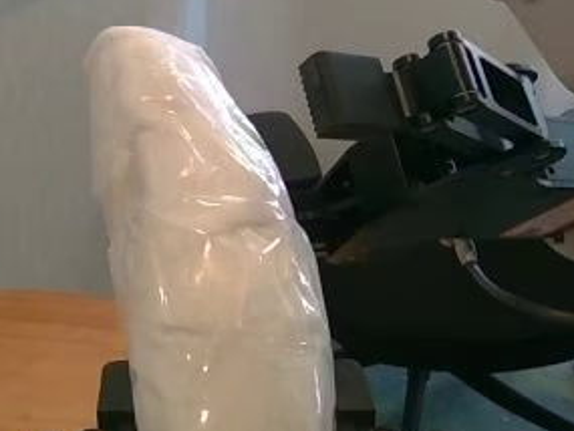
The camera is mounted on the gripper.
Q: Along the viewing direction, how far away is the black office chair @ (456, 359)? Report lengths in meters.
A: about 1.074m
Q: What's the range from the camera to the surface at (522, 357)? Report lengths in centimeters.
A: about 106.3cm
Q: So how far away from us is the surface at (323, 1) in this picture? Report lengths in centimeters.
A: about 122.1cm
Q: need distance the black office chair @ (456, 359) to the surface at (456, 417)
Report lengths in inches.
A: about 21.7in
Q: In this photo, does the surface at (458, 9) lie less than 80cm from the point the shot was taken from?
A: no
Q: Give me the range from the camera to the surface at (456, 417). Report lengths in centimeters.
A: about 157.9cm
